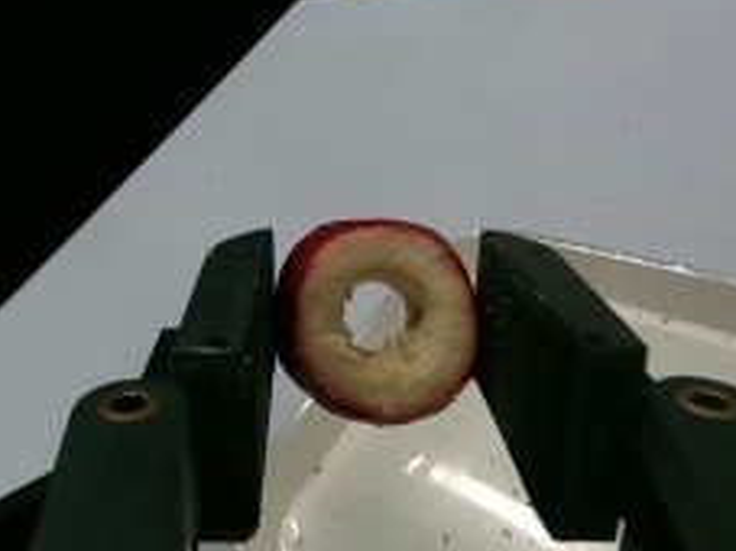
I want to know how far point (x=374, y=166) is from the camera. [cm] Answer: around 37.3 cm
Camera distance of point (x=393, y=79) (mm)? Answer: around 426 mm
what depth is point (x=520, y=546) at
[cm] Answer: around 20.5 cm
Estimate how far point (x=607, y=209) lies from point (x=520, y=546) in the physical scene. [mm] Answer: around 132 mm
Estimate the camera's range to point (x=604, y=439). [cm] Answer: around 7.2 cm
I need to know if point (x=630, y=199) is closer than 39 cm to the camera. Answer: yes
